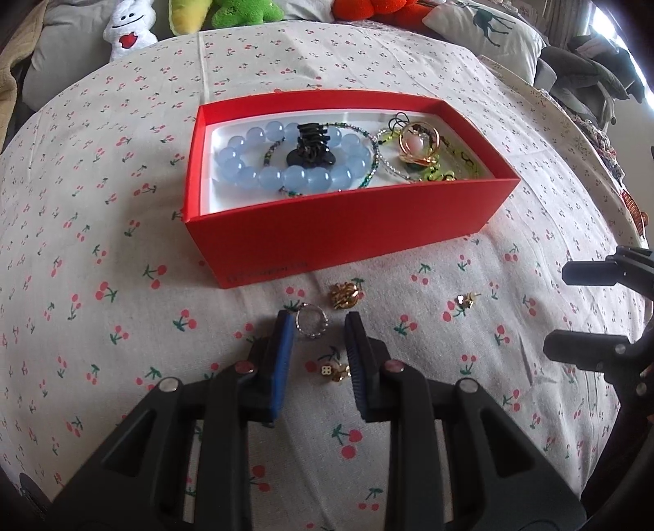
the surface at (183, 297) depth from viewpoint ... 112 mm
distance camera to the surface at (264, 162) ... 120 mm
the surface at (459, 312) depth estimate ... 125 mm
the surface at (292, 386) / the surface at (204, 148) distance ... 123 mm
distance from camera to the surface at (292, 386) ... 102 mm
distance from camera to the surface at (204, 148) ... 112 mm
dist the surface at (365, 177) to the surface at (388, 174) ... 20 mm
